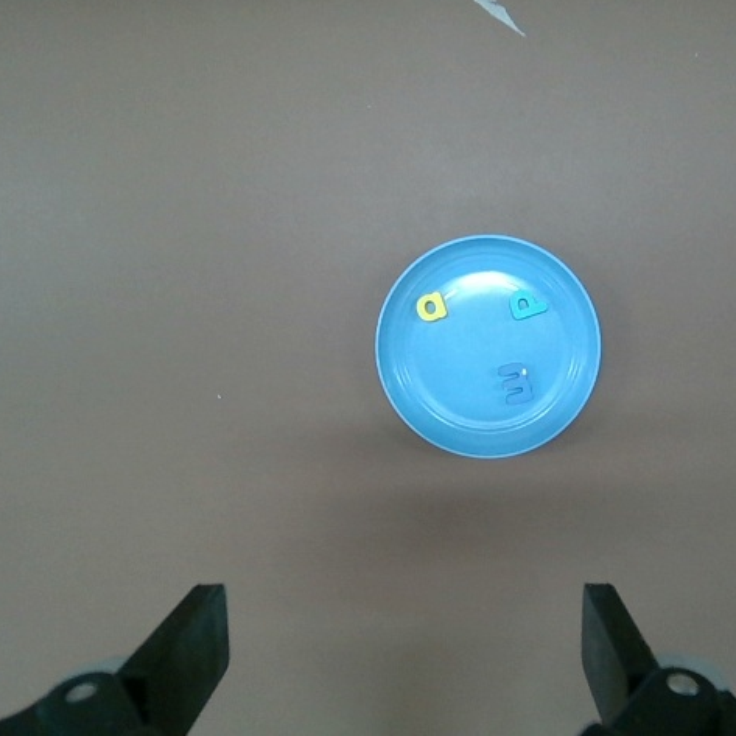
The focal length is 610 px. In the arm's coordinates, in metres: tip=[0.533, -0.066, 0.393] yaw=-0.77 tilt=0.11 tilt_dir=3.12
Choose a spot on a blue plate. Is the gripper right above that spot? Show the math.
Blue plate: at (487, 343)
Spot straight below the gripper: (468, 367)
Offset right in the picture ≈ 0.018 m
Offset up in the picture ≈ 0.022 m
Picture right, in the arm's axes = (cos(yaw), sin(yaw)) = (cos(-0.77), sin(-0.77)) = (0.718, -0.696)
Picture up, in the arm's axes = (-sin(yaw), cos(yaw)) = (0.696, 0.718)
Move = offset right × picture right + offset up × picture up = 0.018 × (0.718, -0.696) + 0.022 × (0.696, 0.718) = (0.028, 0.003) m
Goal = tip + move = (0.533, -0.066) + (0.028, 0.003) = (0.561, -0.063) m
Length of the move = √(0.028² + 0.003²) = 0.028 m
Lined up (within 0.02 m)? 0.028 ≥ 0.02, so no
